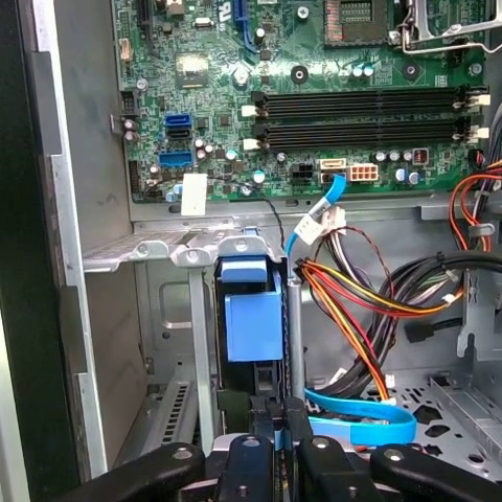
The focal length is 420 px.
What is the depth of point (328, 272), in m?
0.256
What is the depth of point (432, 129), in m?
0.280
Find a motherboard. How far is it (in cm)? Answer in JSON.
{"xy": [355, 137], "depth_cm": 28.0}
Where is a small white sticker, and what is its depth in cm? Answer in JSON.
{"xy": [194, 195], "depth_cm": 22.9}
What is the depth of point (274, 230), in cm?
30.1
